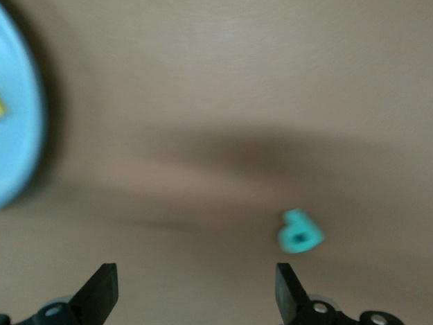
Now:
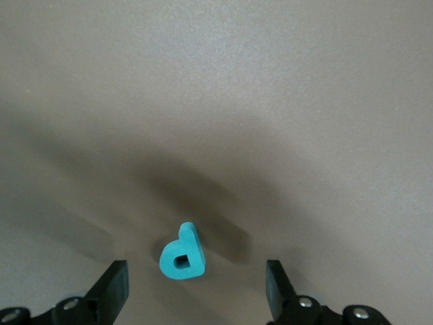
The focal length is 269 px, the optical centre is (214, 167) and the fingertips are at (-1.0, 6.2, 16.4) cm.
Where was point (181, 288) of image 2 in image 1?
[310, 256]
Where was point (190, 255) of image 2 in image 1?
[306, 232]
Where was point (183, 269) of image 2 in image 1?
[305, 243]
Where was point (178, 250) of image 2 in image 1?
[292, 232]
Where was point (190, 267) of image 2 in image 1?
[311, 239]
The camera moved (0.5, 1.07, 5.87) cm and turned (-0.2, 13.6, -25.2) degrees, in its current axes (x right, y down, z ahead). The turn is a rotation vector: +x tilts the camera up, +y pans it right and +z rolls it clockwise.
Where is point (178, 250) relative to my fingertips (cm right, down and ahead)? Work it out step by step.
Match in image 1: (292, 232)
Lens distortion: small
With the camera's turn undone = (292, 232) rotated by (0.2, -13.6, 25.2) degrees = (195, 242)
Shift in x = 195 − 178 = 17 px
Pixels from centre = 195 − 214 = -19 px
Depth = (focal length × move right − pixels from centre × move ahead) ÷ shift = (269 × 0.5 − (-19) × 5.87) ÷ 17 = (134.5 − (-111.53)) ÷ 17 = 246.03 ÷ 17 = 14.5 cm
Right of the camera = (x − centre x) × depth ÷ focal length = (178 − 214) × 14.5 ÷ 269 = -1.9 cm
Down from the camera = (y − centre y) × depth ÷ focal length = (250 − 167) × 14.5 ÷ 269 = 4.5 cm
Offset = (right, down, depth) − fingertips = (-1.9, 4.5, 14.5) − (-1.0, 6.2, 16.4) = (-0.9, -1.7, -1.9) cm
Between the fingers? no
